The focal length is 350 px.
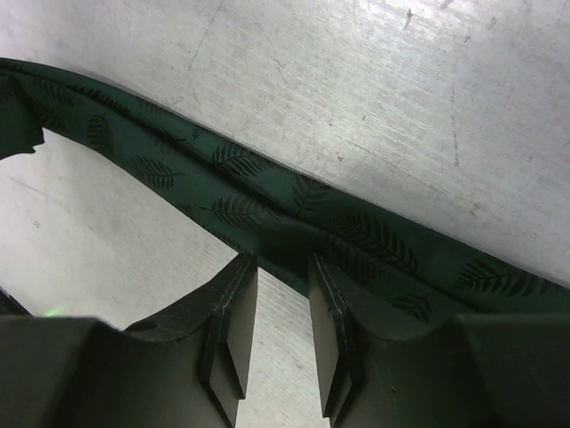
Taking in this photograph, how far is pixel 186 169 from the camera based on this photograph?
163mm

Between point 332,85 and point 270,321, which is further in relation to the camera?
point 270,321

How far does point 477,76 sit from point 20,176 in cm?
30.2

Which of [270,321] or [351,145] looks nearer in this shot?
[351,145]

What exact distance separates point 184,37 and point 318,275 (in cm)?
11.3

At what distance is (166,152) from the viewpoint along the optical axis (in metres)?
0.165

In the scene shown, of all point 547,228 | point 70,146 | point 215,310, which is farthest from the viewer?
point 70,146

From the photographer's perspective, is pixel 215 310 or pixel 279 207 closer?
pixel 215 310

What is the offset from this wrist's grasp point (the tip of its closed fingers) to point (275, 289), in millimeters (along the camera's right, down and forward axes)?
(-1, 19, 25)

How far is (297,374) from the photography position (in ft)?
0.619

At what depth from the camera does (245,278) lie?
11.6 centimetres

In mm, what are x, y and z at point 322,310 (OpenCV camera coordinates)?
(12, 30, 109)

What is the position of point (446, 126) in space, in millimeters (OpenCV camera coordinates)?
(52, -28, 111)

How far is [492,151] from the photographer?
0.352ft

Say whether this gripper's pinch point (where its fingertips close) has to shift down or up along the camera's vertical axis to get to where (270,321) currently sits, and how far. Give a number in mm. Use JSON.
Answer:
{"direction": "down", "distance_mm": 38}

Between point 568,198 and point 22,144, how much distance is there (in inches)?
9.49

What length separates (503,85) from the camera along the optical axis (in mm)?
100

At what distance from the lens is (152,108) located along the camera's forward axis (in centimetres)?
16.5

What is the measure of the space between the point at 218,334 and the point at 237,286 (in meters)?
0.026

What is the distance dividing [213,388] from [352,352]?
0.029 metres

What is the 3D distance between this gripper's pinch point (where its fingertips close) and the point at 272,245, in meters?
0.007

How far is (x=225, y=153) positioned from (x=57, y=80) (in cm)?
9.9

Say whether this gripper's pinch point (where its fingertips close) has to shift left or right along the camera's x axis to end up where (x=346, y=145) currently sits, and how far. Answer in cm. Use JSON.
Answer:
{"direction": "right", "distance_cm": 2.6}

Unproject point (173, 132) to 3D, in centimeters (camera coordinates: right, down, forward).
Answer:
(-5.1, -3.8, 16.4)

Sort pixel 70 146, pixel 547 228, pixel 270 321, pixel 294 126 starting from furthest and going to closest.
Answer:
pixel 70 146 → pixel 270 321 → pixel 294 126 → pixel 547 228

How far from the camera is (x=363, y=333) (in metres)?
0.063

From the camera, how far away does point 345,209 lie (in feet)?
0.448
